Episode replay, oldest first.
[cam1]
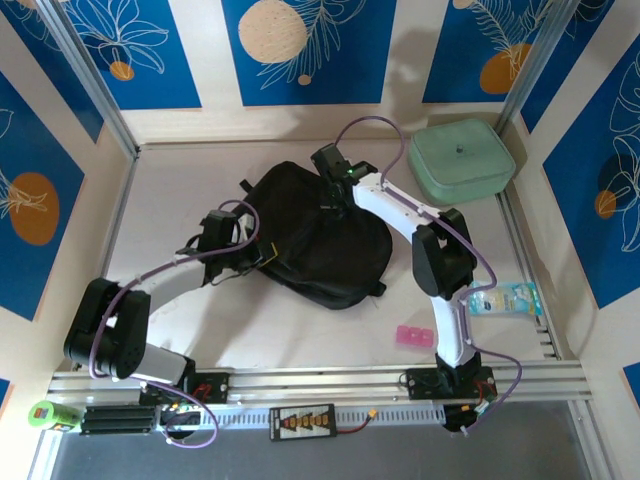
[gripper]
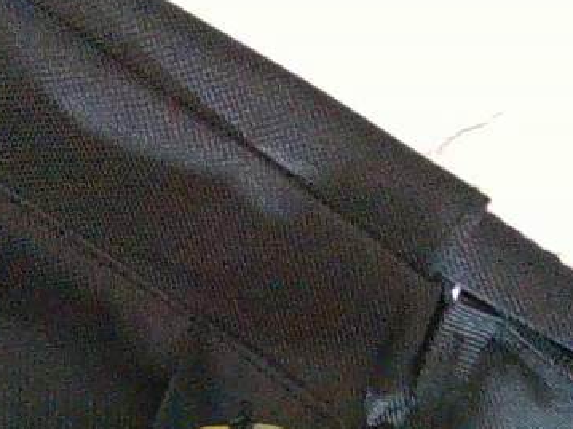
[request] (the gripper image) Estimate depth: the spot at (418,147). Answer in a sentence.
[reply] Judging by eye, the spot at (418,147) is 20.0 cm from the camera.
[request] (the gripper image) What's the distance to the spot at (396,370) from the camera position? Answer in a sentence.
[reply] In camera coordinates, the spot at (396,370) has a depth of 13.9 cm.
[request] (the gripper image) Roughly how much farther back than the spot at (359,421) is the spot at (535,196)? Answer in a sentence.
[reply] Relative to the camera, the spot at (535,196) is deeper than the spot at (359,421) by 5.7 cm.
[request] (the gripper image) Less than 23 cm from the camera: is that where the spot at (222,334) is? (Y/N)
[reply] Y
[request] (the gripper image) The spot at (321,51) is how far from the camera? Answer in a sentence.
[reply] The spot at (321,51) lies at roughly 20.2 cm from the camera.
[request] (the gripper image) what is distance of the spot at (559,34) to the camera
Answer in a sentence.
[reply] The depth of the spot at (559,34) is 20.5 cm.
